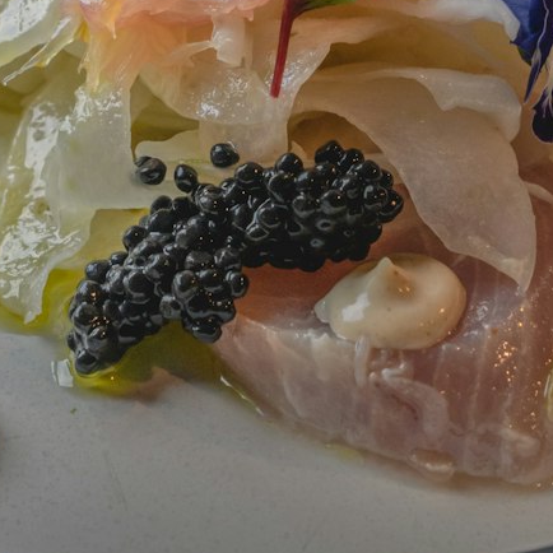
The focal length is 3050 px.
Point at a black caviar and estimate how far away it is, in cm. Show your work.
Position in the image: (224, 246)
Endpoints: (69, 323), (385, 173)
Size in pixels = √((385 - 69)² + (323 - 173)²) = 350 px
Actual size ≈ 4.5 cm
Depth = focal length · actual size / size in pixels = 3050 · 4.5 / 350 = 39.2 cm
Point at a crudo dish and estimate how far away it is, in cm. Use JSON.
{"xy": [232, 55], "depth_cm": 40.7}
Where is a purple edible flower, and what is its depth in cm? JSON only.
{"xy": [542, 14], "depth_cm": 40.0}
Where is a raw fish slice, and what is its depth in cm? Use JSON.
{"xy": [496, 335], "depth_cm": 38.9}
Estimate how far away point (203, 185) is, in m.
0.407
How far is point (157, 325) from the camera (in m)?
0.395
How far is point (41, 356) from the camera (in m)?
0.405
